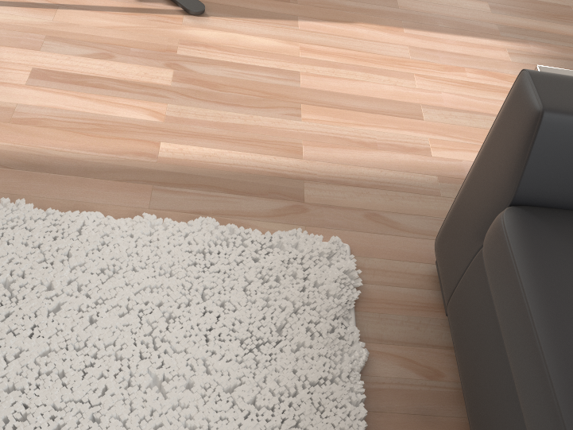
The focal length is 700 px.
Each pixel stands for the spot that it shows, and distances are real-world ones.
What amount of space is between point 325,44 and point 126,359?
1.41 metres

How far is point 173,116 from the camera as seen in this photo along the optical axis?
2083mm

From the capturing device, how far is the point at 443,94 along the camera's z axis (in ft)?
7.88

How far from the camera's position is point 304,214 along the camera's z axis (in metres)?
1.92

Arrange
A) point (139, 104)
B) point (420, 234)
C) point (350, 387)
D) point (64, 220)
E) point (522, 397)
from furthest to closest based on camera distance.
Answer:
point (139, 104) → point (420, 234) → point (64, 220) → point (350, 387) → point (522, 397)

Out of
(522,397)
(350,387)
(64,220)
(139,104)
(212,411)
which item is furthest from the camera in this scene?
(139,104)

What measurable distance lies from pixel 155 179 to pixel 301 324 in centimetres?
58

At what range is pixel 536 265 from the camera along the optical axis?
1299 millimetres

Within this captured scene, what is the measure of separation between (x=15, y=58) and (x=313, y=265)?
1.14 m

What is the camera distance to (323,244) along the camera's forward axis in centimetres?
182

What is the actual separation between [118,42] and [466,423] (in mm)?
1557

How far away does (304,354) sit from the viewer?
5.24 ft

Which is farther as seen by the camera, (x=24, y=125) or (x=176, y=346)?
(x=24, y=125)

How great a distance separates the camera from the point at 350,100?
90.0 inches

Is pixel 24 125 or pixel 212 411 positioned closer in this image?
pixel 212 411

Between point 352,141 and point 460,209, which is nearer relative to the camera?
point 460,209

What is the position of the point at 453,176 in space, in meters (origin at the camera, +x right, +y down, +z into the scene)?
(0.51, -0.12, 2.13)

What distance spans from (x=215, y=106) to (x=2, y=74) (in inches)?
24.9

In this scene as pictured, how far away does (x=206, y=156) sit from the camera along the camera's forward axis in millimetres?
1998

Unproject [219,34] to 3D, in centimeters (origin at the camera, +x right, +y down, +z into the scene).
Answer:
(-23, -63, 240)

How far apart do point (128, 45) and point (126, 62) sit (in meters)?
0.09

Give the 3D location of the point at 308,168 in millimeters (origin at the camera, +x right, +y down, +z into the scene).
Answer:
(65, -135, 2037)

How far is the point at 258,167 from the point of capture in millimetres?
2006
